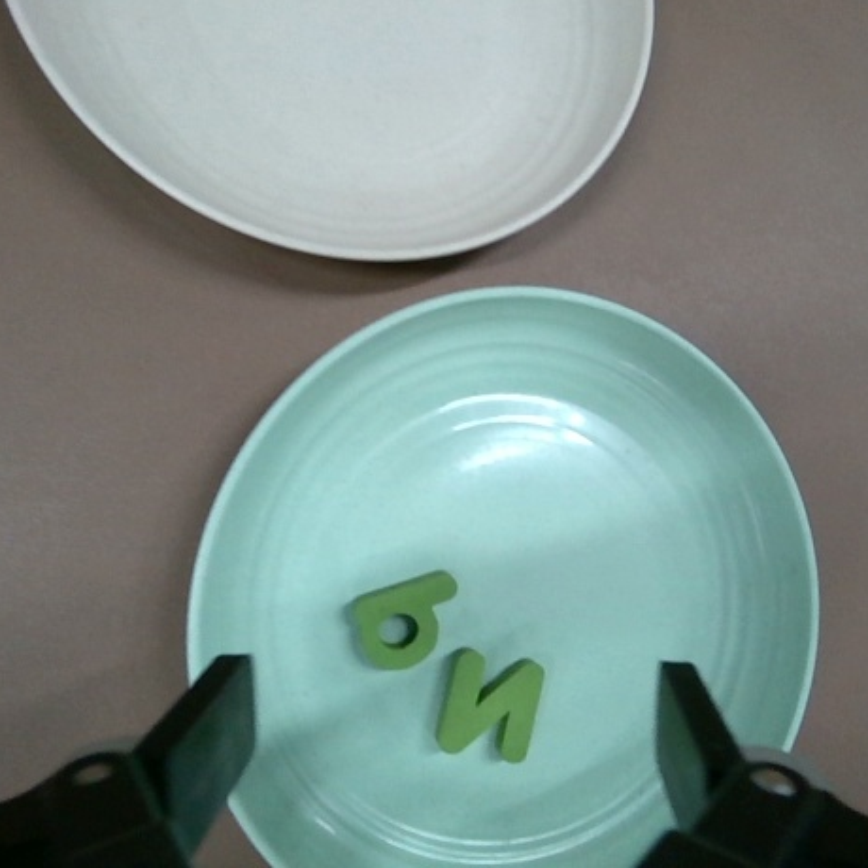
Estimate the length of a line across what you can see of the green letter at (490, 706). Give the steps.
True size ≈ 2.8 cm
Edge pixels: (446, 696), (534, 716)
Apparent size = √((534 - 446)² + (716 - 696)²) = 90 px
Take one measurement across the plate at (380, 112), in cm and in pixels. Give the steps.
True size ≈ 16.6 cm
Edge pixels: (74, 111), (631, 111)
Apparent size = 631 - 74 = 557 px
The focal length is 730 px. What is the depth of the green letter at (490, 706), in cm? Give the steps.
Distance from the camera = focal length · true size / apparent size = 730 · 2.8 / 90 = 22.7 cm
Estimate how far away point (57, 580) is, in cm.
20.8
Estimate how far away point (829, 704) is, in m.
0.276
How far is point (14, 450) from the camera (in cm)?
20.7
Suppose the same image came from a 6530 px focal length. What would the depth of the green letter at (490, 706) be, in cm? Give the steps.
Distance from the camera = focal length · true size / apparent size = 6530 · 2.8 / 90 = 203.2 cm
